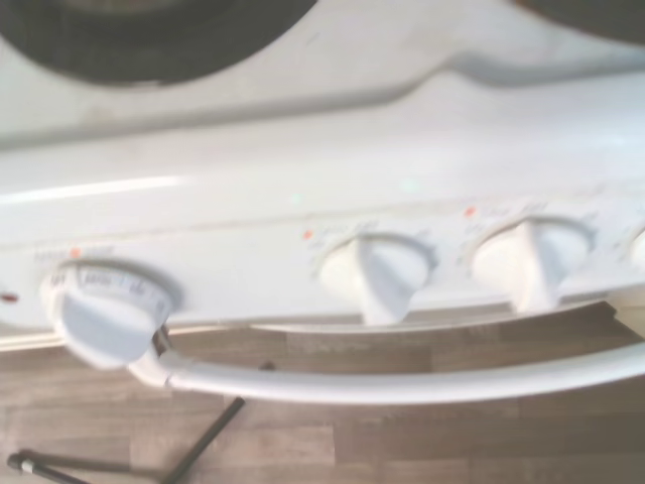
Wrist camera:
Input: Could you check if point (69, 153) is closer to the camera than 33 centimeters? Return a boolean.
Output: true
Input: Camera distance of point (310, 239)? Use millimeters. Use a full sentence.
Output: The camera is separated from point (310, 239) by 267 millimeters.
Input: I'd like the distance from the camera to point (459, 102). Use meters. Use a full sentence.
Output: Point (459, 102) has a depth from the camera of 0.225 meters.
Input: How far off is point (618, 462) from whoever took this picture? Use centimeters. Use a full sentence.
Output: Point (618, 462) lies at roughly 106.7 centimeters from the camera.
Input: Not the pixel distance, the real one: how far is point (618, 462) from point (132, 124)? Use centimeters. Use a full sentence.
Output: A string stretched from point (618, 462) to point (132, 124) would measure 109.1 centimeters.
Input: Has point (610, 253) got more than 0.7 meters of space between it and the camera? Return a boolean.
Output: false
